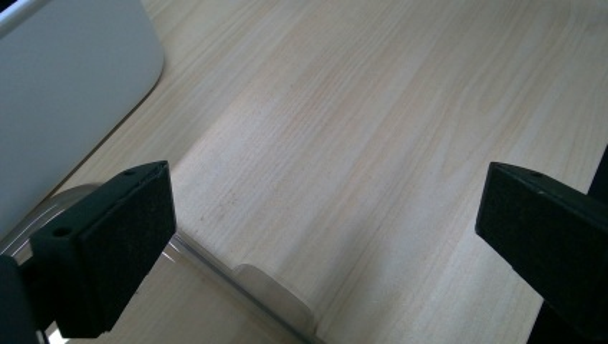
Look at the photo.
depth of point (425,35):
7.7 inches
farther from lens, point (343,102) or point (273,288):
point (343,102)
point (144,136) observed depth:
6.8 inches
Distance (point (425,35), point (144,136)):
7.1 inches
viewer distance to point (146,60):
6.5 inches
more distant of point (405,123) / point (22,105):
point (405,123)
